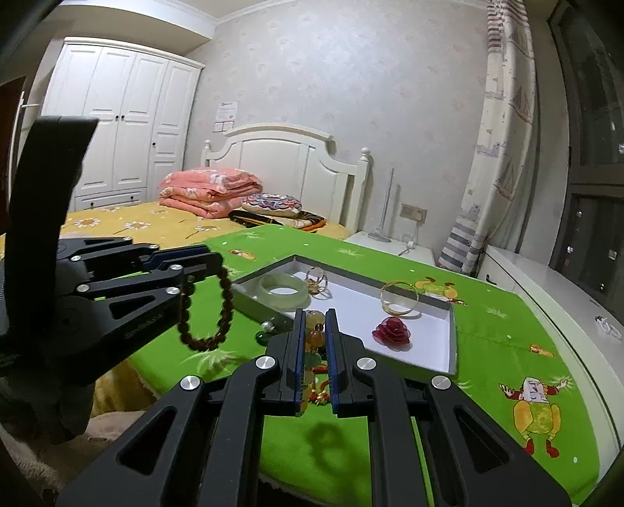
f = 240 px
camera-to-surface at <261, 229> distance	701 mm
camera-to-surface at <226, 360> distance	217 mm
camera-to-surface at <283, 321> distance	268 mm
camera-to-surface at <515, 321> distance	349 mm
